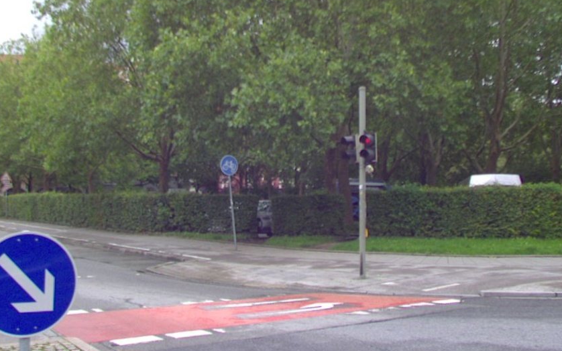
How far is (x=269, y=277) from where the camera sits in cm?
1418

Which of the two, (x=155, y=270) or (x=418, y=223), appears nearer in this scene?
(x=155, y=270)

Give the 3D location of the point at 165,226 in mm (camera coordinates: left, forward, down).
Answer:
(5011, 28695, 2157)

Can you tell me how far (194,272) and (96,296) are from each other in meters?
4.28

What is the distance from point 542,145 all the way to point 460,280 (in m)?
38.5

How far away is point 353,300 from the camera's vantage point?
1123cm

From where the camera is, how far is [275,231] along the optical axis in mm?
25460

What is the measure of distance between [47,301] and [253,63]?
1291 cm

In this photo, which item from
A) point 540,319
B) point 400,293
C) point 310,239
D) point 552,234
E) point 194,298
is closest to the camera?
point 540,319

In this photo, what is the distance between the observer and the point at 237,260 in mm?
18164

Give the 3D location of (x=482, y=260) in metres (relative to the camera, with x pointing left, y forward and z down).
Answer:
(-5.07, 17.14, 2.10)

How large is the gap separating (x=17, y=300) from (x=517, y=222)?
16.6 meters

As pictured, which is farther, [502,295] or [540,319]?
[502,295]

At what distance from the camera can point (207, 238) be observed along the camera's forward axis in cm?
2611

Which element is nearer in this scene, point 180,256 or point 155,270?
point 155,270

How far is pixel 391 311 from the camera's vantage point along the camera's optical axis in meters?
9.95

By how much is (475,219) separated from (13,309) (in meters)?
16.6

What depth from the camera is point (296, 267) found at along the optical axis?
16.1 metres

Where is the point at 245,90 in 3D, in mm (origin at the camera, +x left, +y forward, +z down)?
(914, 17322, -2148)

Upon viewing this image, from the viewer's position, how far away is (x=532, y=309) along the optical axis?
10.2 meters

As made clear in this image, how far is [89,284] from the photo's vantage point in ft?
43.9

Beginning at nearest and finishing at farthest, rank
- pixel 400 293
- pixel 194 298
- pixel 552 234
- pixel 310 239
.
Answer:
pixel 194 298 → pixel 400 293 → pixel 552 234 → pixel 310 239

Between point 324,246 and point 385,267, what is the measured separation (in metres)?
6.22
